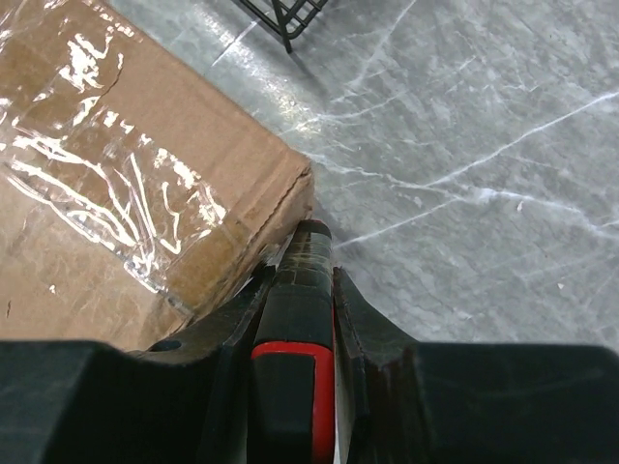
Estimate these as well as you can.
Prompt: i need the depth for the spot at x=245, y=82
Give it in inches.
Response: roughly 12.4in

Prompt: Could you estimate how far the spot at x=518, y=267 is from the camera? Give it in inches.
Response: roughly 12.6in

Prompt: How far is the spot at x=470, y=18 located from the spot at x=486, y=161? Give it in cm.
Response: roughly 11.4cm

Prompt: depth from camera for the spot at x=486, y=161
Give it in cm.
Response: roughly 31.2cm

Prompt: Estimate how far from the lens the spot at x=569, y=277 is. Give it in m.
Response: roughly 0.318m

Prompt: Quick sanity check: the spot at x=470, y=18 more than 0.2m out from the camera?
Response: yep

